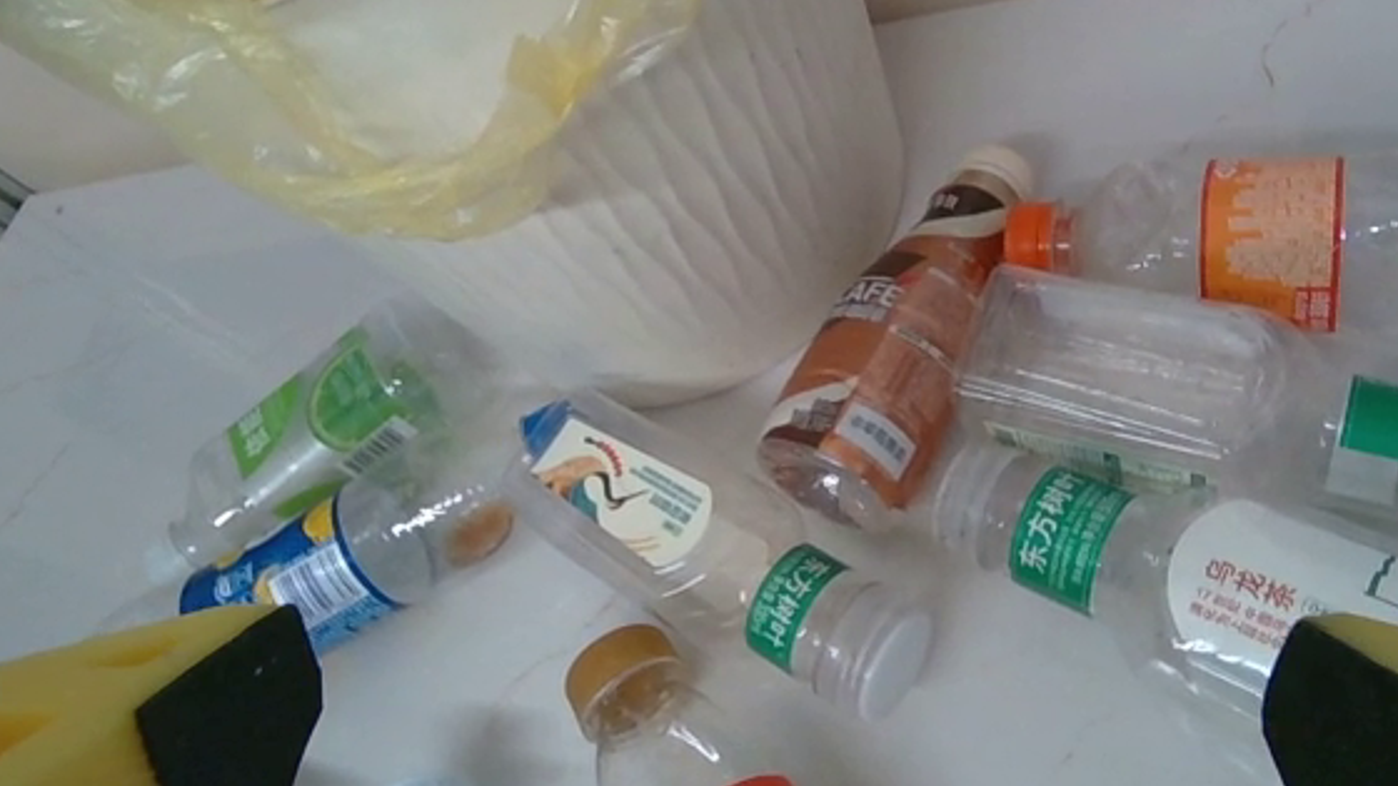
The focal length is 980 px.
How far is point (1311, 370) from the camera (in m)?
0.294
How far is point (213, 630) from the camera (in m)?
0.084
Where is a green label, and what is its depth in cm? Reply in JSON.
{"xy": [785, 600], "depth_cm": 31.2}
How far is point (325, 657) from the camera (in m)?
0.421
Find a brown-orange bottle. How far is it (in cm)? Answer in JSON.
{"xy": [857, 425], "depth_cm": 33.2}
